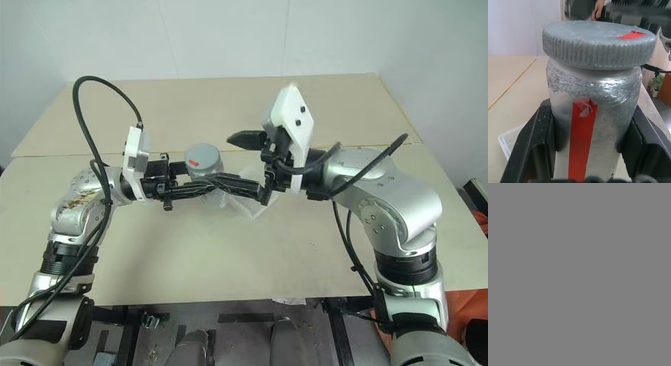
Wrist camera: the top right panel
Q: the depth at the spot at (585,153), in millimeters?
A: Roughly 69 mm
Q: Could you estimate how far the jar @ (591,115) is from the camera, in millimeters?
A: Roughly 59 mm
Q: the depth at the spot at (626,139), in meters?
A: Roughly 0.076 m
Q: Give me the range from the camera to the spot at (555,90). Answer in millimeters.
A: Roughly 62 mm
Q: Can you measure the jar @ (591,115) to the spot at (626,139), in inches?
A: Roughly 1.2 in
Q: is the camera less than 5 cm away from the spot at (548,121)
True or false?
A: False
